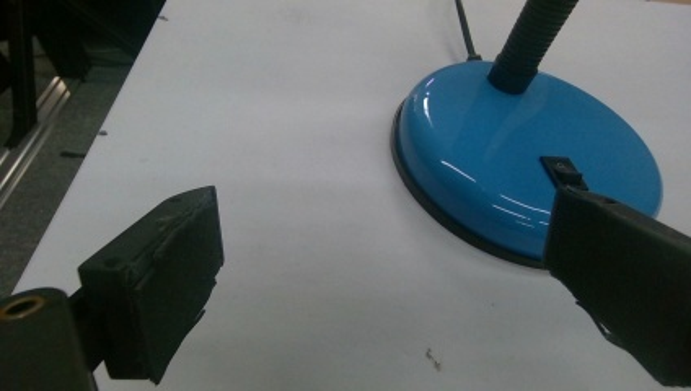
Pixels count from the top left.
When you look at this picture and think about how far things are from the camera, which would you say is nearer, the switch near (561, 171) or the spot at (150, 126)? Reply in plain English.
Answer:
The switch near (561, 171) is in front.
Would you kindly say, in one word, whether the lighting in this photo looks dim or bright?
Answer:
Dim.
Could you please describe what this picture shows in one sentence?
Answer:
Two dark gripper fingers are held over a white surface, on which stands a glossy blue round base with a black switch and a dark ribbed neck, like that of a desk lamp.
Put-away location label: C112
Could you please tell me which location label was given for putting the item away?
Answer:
The location label given is C112.
Checking: how far is the spot at (26, 90) from the spot at (261, 232)? In millimetres, please. Reply in plain English.
Answer:
Looks like 1285 mm.
